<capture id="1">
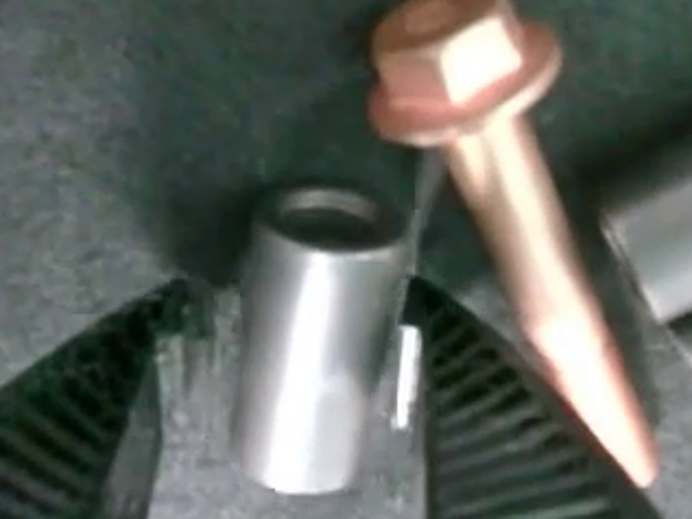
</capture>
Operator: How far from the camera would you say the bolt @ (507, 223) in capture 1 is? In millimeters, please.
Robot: Approx. 132mm
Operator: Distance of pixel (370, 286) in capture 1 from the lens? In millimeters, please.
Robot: Approx. 121mm
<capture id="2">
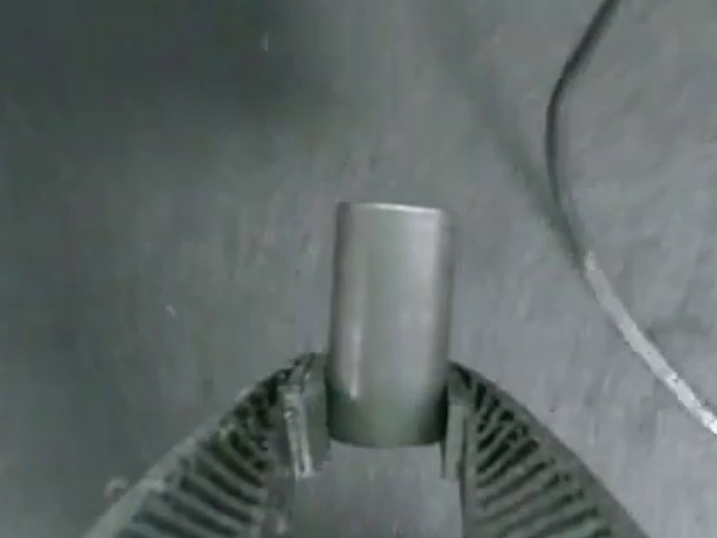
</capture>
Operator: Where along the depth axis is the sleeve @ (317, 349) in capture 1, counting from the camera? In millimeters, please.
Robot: Approx. 123mm
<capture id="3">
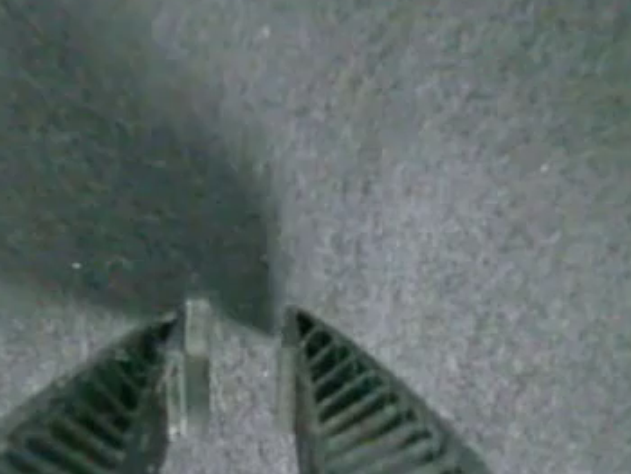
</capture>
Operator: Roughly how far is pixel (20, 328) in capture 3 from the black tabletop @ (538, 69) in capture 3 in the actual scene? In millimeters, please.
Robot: Approx. 86mm
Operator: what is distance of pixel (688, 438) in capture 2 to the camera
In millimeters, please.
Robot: Approx. 198mm
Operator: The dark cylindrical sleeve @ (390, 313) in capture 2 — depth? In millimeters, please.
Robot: Approx. 118mm
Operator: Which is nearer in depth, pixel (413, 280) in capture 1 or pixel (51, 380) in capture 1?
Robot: Pixel (51, 380) in capture 1
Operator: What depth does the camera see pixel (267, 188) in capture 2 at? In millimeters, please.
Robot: Approx. 205mm
